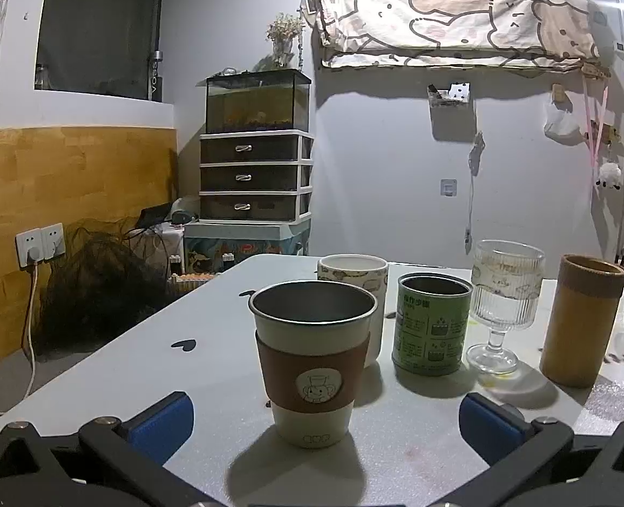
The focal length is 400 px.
Could you tell me how far apart the spot at (571, 76) and the spot at (400, 209) really are? Answer in a sentence. Answer: From the spot at (571, 76) to the spot at (400, 209) it is 0.79 metres.
Checking: how far is the spot at (384, 72) from my camera right now? Answer in a sentence. Answer: Measured from the camera, the spot at (384, 72) is 1.26 metres away.
camera to the spot at (489, 154) distance pls
Answer in a sentence. Answer: The image puts the spot at (489, 154) at a depth of 1.23 metres.
For this photo, is the spot at (503, 317) or the spot at (571, 76) closer to the camera? Answer in a sentence. Answer: Of the spot at (503, 317) and the spot at (571, 76), the one in front from the camera's view is the spot at (503, 317).
What depth would a depth sensor at the camera report for the spot at (273, 174)? Answer in a sentence. Answer: The spot at (273, 174) sits 1.21 metres from the camera.
Calculate the distance from the spot at (384, 72) to the spot at (503, 317). Answer in a sentence. Answer: The estimated distance from the spot at (503, 317) to the spot at (384, 72) is 1.14 metres.
